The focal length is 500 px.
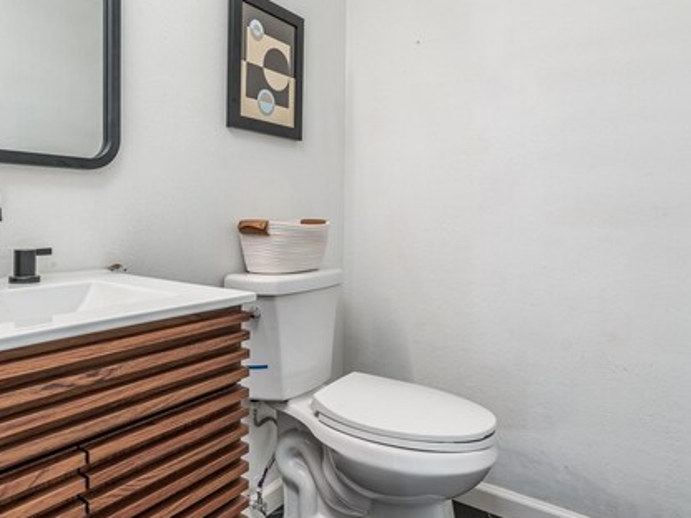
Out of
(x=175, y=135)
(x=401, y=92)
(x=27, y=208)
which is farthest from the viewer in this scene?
(x=401, y=92)

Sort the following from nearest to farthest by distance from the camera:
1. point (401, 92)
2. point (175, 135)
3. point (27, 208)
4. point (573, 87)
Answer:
point (27, 208) < point (175, 135) < point (573, 87) < point (401, 92)

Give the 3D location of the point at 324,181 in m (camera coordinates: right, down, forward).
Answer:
(-0.08, -0.29, 1.87)

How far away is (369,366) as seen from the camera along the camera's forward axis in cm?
196

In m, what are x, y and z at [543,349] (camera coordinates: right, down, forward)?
(0.61, 0.27, 1.63)

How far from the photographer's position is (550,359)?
1620mm

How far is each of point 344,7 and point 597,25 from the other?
914 millimetres

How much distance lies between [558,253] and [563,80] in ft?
1.73

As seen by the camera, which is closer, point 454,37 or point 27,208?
point 27,208

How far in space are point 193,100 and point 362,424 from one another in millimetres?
958

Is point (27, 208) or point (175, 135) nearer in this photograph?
point (27, 208)

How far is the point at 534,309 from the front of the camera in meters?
1.63

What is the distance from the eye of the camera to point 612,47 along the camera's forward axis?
4.84 feet

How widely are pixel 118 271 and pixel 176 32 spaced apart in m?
0.66

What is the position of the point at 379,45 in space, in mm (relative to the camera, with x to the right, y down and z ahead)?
(127, -815, 1861)

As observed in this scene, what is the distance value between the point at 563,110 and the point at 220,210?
3.56 ft

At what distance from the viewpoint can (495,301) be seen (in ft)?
5.55

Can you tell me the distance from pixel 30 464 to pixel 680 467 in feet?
5.18

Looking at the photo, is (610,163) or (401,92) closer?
(610,163)

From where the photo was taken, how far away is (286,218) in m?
1.69

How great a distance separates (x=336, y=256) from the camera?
1965 millimetres

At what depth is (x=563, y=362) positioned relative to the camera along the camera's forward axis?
1.60 meters

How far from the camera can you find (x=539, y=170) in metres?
1.60
